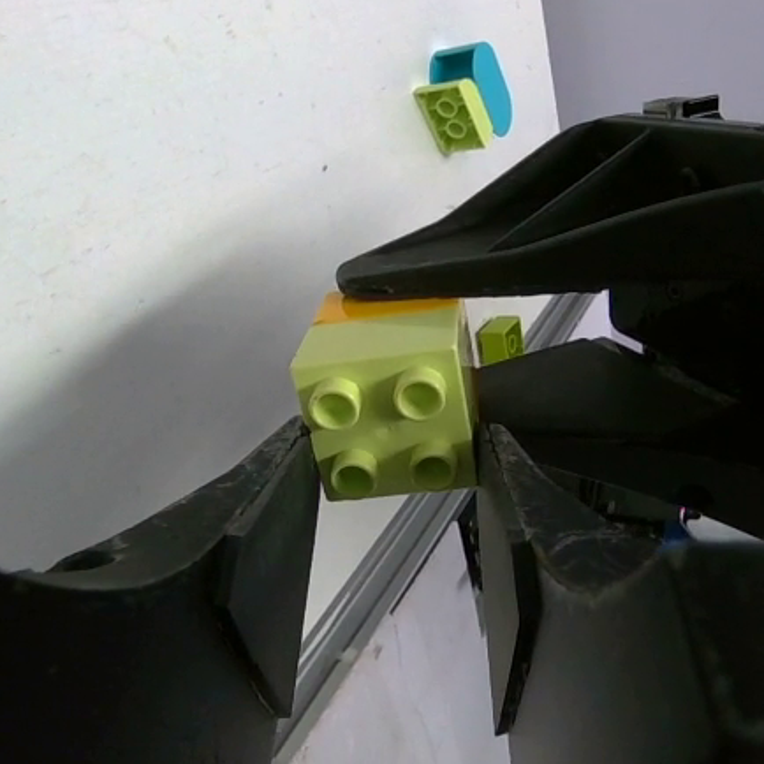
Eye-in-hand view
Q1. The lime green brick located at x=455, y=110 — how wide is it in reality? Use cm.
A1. 3.5 cm

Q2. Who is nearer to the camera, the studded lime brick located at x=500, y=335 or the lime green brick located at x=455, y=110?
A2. The lime green brick

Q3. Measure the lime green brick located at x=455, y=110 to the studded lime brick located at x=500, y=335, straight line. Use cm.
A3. 16.2 cm

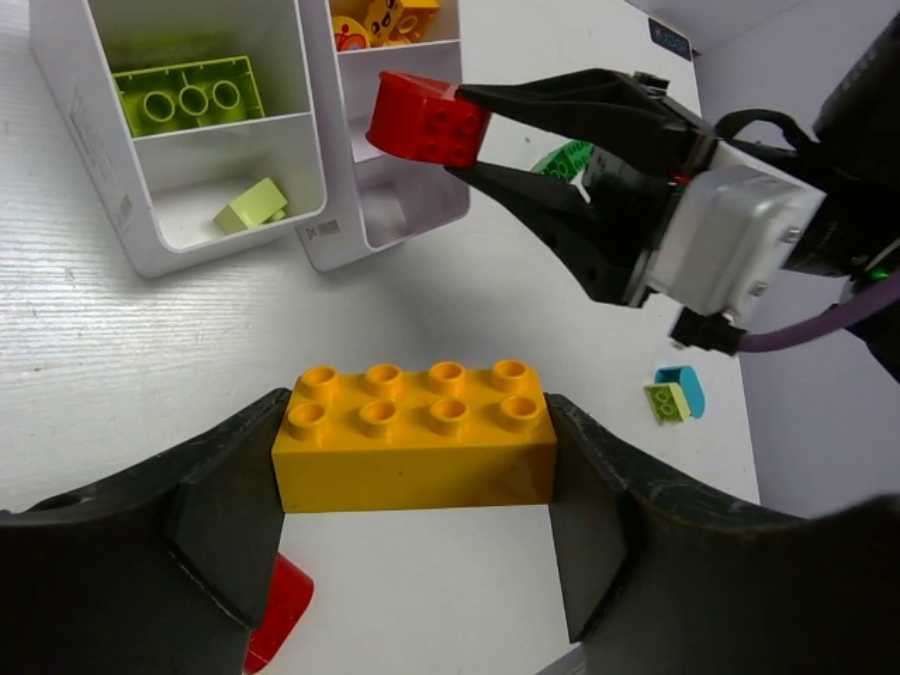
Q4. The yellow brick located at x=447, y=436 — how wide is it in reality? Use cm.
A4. 3.3 cm

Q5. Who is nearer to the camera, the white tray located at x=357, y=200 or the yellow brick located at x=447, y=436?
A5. The yellow brick

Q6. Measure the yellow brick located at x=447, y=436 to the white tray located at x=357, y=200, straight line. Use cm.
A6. 22.2 cm

